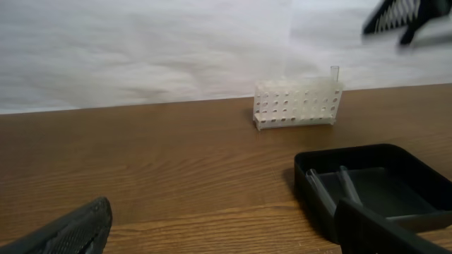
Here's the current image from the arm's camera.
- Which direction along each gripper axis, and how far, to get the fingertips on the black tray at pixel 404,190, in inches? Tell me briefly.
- Move 10.5 inches right, 6.2 inches down and 7.7 inches forward.
